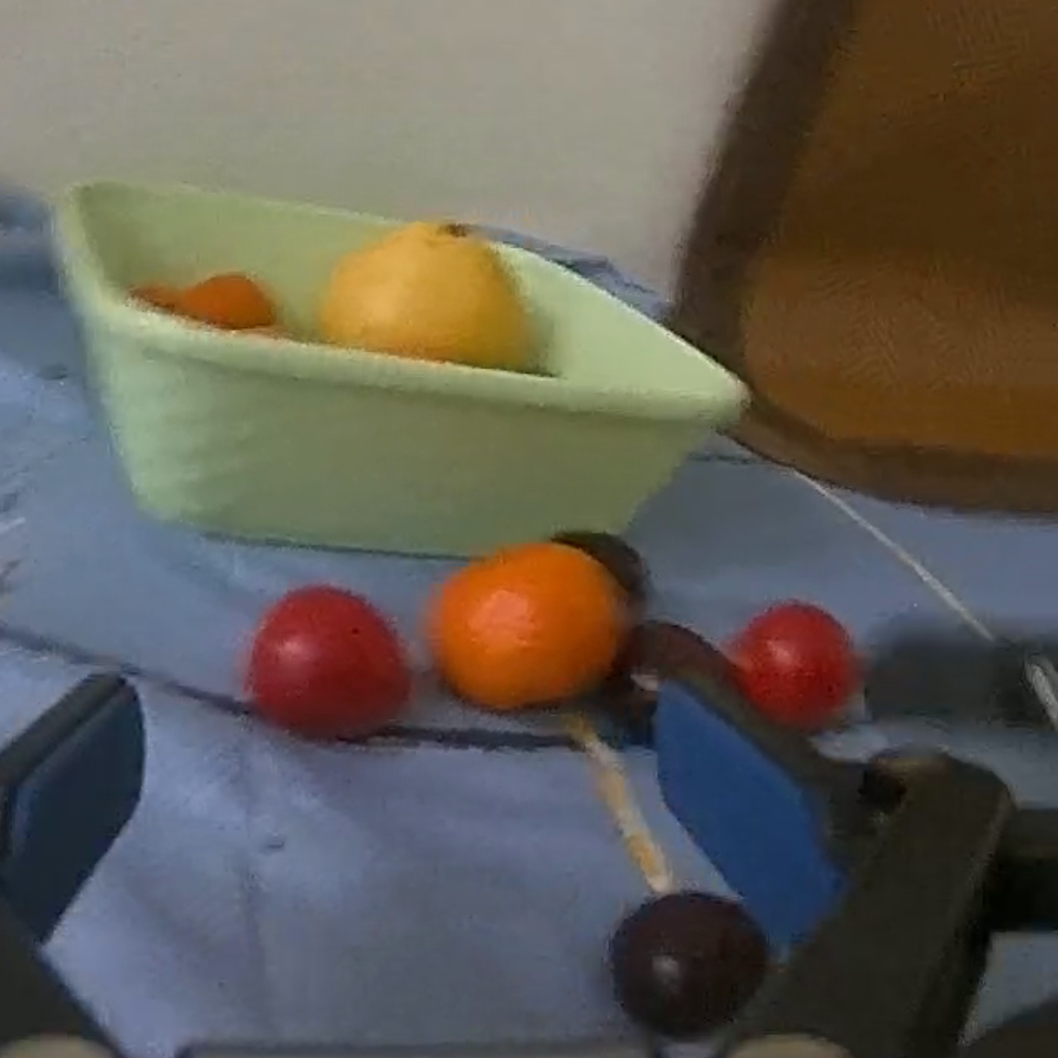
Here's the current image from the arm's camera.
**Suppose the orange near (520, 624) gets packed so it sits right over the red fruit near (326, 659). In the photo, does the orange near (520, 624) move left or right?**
Left.

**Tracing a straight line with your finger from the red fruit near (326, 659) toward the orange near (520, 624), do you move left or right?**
Right.

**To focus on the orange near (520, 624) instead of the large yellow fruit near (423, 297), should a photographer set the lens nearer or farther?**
Nearer.

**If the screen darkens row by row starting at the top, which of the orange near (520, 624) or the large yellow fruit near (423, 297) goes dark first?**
The large yellow fruit.

